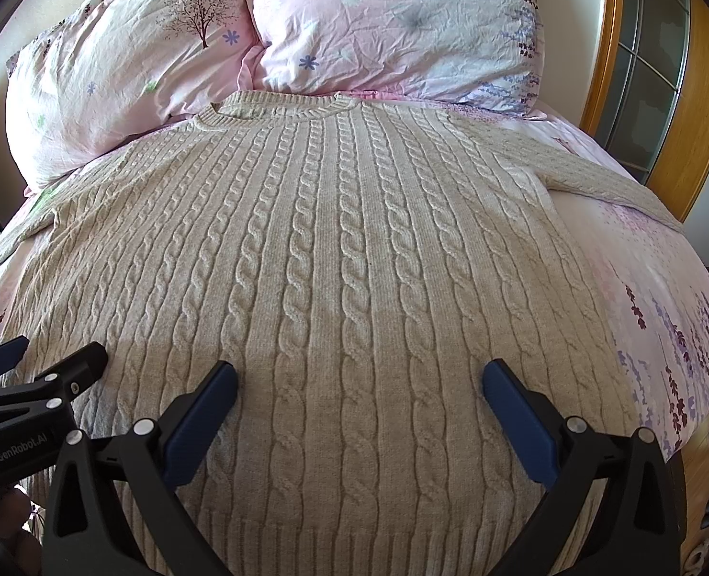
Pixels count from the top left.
[INFO] shallower of the spot at pixel 412,305 and the spot at pixel 503,219: the spot at pixel 412,305
[INFO] foreground pick, the spot at pixel 330,179 vs the spot at pixel 250,416: the spot at pixel 250,416
[INFO] measured depth of the spot at pixel 406,371: 11.5 cm
[INFO] the spot at pixel 523,123 camera distance: 35.8 cm
[INFO] sensor-to-spot at pixel 292,120 distance: 30.1 cm
[INFO] estimated 3D distance, the spot at pixel 523,123 to the spot at pixel 250,416: 50.8 cm
